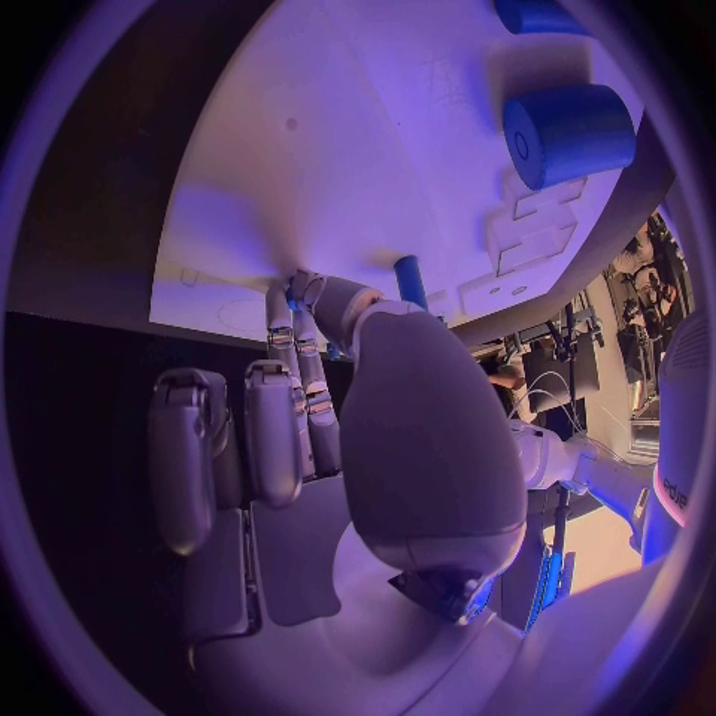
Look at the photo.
The distance between the lens and the spot at x=255, y=181 is 67 mm.
From the look of it, the spot at x=415, y=269 is 119 mm from the camera.
From the camera's viewpoint, the farther of the spot at x=354, y=172 and the spot at x=504, y=249 is the spot at x=504, y=249.
